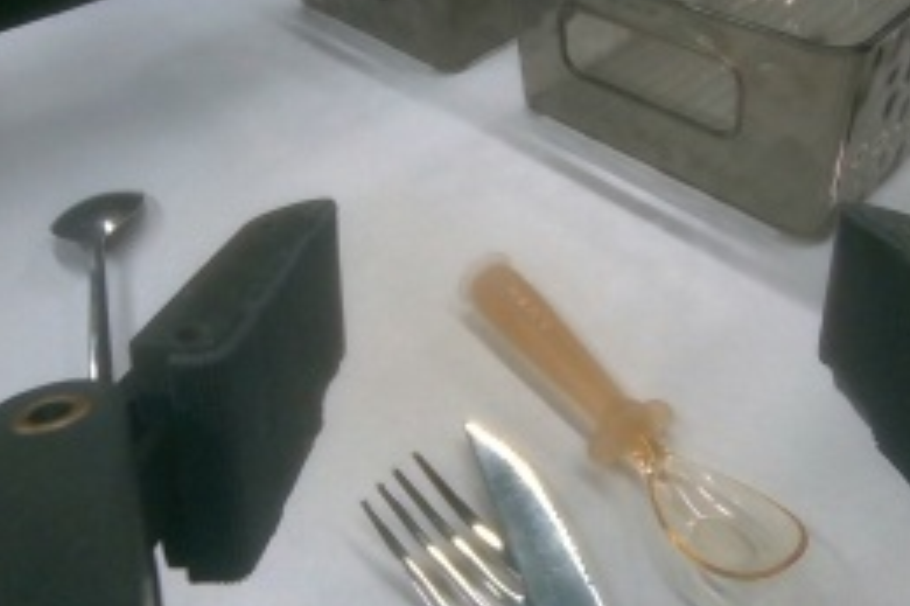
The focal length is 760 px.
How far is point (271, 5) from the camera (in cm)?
47.4
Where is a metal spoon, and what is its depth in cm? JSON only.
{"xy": [99, 215], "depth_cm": 31.8}
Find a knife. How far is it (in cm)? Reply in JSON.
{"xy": [561, 572], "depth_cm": 18.2}
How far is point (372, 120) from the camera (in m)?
0.36
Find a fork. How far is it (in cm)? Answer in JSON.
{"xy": [456, 562], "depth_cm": 19.0}
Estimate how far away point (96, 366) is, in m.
0.25
